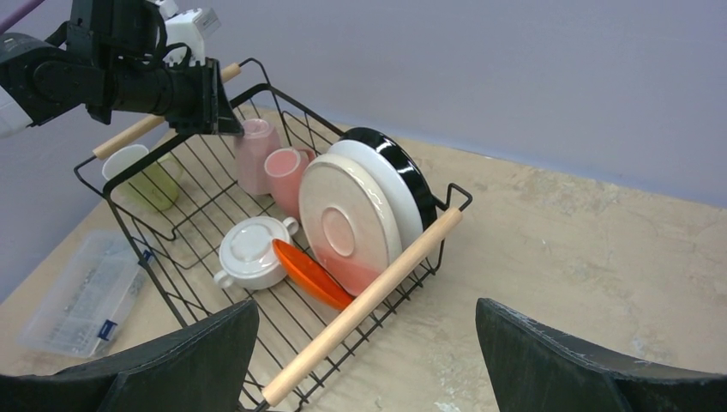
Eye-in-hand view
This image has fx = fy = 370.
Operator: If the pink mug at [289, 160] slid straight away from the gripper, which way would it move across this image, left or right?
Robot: left
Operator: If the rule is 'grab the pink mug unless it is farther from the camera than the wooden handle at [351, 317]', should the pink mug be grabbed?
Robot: no
